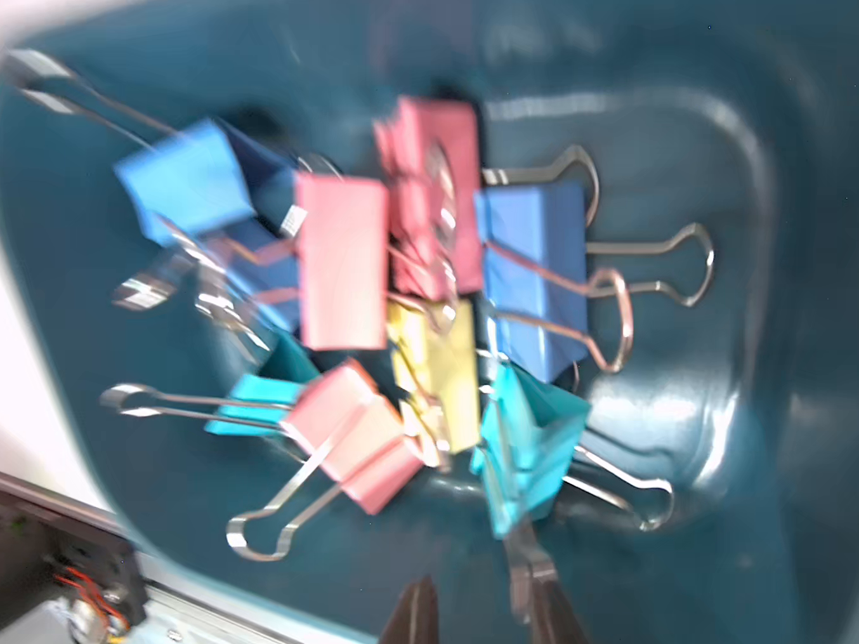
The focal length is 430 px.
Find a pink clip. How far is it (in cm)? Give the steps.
Pixel: (429, 136)
Endpoints: (391, 200), (473, 195)
Apparent size = √((473 - 391)² + (200 - 195)²) = 82 px
Physical size ≈ 2.7 cm
Distance from the camera = focal length × physical size / apparent size = 430 × 2.7 / 82 = 14.2 cm
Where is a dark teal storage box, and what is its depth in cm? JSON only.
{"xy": [810, 120], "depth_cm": 9.6}
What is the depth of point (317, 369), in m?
0.184
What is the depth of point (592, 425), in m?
0.157
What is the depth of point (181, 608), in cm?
30.6
